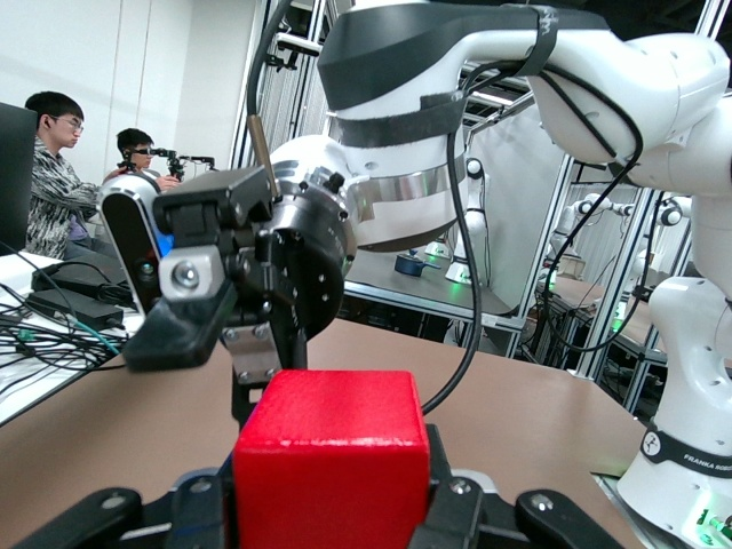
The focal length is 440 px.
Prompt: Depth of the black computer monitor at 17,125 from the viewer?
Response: 92.8 cm

